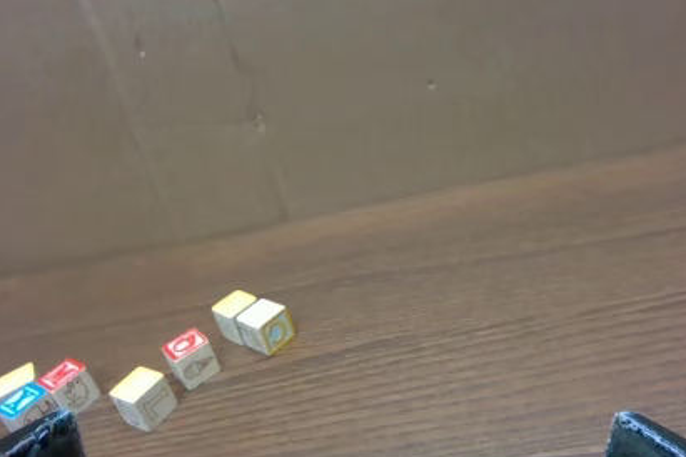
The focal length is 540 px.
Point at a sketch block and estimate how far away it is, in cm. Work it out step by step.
Position in the image: (142, 396)
Opposite edges: (126, 376), (163, 420)
Span in pixels = √((163 - 126)² + (420 - 376)²) = 57 px
True span ≈ 4.1 cm
Depth = focal length · true span / span in pixels = 540 · 4.1 / 57 = 38.8 cm
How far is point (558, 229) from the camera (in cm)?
48.5
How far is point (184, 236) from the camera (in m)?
0.683
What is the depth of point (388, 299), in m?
0.457
